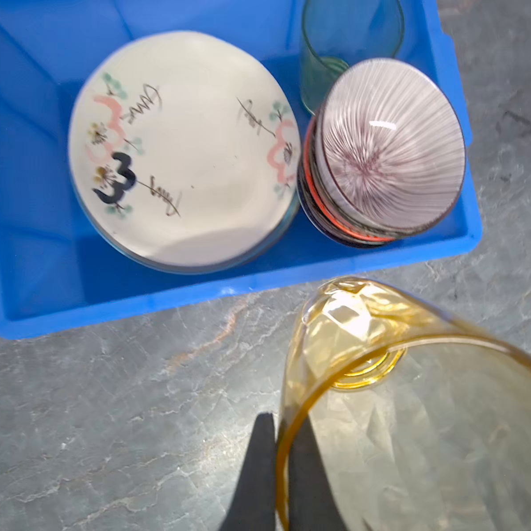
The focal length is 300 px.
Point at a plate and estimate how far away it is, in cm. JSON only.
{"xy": [185, 151], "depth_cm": 28.1}
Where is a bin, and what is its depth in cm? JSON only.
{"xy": [29, 294], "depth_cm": 22.5}
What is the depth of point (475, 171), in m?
0.345
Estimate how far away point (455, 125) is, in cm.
21.9
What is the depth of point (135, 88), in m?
0.273
